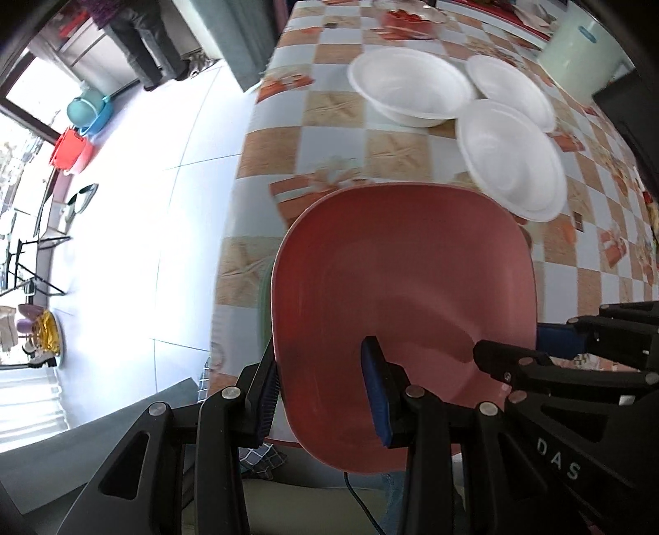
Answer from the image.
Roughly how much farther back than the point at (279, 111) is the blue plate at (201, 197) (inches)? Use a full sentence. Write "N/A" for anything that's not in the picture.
N/A
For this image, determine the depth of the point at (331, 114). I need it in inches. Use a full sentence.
The scene depth at the point at (331, 114) is 9.2 inches.
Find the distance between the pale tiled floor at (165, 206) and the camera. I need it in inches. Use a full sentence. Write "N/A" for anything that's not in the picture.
The distance from the camera to the pale tiled floor at (165, 206) is 35.1 inches.
